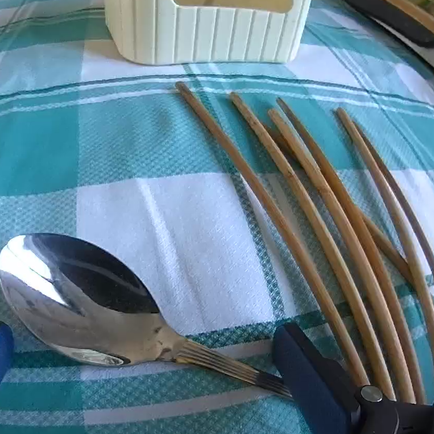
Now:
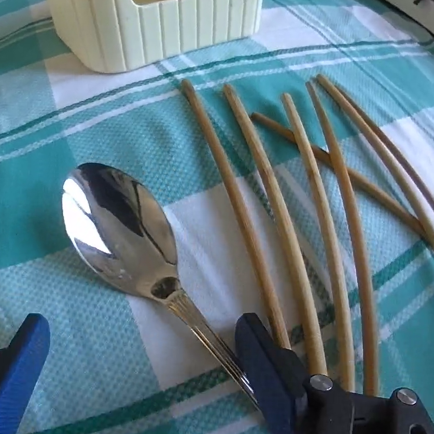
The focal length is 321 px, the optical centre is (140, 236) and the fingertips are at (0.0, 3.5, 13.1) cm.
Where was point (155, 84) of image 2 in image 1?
[176, 80]
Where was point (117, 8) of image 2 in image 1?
[157, 3]
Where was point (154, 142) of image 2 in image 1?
[155, 125]
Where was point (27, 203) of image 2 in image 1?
[23, 150]
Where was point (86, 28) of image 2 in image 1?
[126, 16]
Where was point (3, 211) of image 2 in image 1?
[0, 152]
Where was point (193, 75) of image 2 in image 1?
[214, 81]
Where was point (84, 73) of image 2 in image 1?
[116, 59]
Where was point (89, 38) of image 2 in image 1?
[127, 26]
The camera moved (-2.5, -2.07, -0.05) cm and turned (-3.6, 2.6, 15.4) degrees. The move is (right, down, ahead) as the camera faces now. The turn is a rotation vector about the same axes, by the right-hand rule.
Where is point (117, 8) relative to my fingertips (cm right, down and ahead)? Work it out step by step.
Match in image 1: (157, 3)
Lens distortion: too large to triangulate
Depth: about 16.1 cm
Right of the camera: about -1.4 cm
Down from the camera: about -14.0 cm
From the fingertips = (right, down, depth) - fingertips = (-1.4, -14.0, 16.1) - (0.0, 3.5, 13.1) = (-1.4, -17.5, 3.0) cm
Would the fingertips close on that exact spot? no
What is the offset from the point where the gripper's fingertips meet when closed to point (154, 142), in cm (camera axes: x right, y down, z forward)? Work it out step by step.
Match in image 1: (155, 125)
Lens distortion: small
Without the rotation = (155, 125) rotated by (3.6, -2.6, -15.4) degrees = (107, 104)
Shift in x = 107 - 154 = -47 px
Pixels from centre = 107 - 140 = -33 px
Depth = (focal length * move right - pixels from centre * move ahead) / shift = (321 * (-2.5) - (-33) * (-0.05)) / (-47) = (-802.5 - 1.65) / (-47) = -804.15 / (-47) = 17.1 cm
Right of the camera = (x - centre x) * depth / focal length = (154 - 140) * 17.1 / 321 = 0.7 cm
Down from the camera = (y - centre y) * depth / focal length = (142 - 236) * 17.1 / 321 = -5.0 cm
From the fingertips = (right, down, depth) - fingertips = (0.7, -5.0, 17.1) - (0.0, 3.5, 13.1) = (0.7, -8.5, 4.0) cm
Would the fingertips close on that exact spot? no
